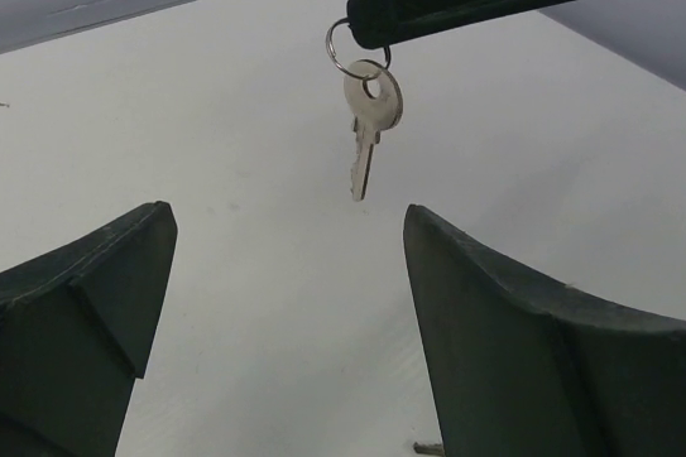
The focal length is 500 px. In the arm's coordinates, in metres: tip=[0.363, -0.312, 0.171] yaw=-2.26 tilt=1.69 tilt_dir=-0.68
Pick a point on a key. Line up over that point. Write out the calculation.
Key: pixel (369, 121)
Spot straight below the gripper: (261, 404)
Gap right in the picture ≈ 0.019 m
Gap up in the picture ≈ 0.004 m
Picture right, in the arm's axes = (cos(yaw), sin(yaw)) = (cos(-2.26), sin(-2.26)) = (-0.636, -0.772)
Picture up, in the arm's axes = (-sin(yaw), cos(yaw)) = (0.772, -0.636)
Move = gap right × picture right + gap up × picture up = 0.019 × (-0.636, -0.772) + 0.004 × (0.772, -0.636) = (-0.009, -0.017) m
Goal = tip + move = (0.363, -0.312) + (-0.009, -0.017) = (0.354, -0.329) m
Distance to move = √((-0.009)² + (-0.017)²) = 0.019 m
Already lined up (within 0.02 m)? 0.019 < 0.02, so yes
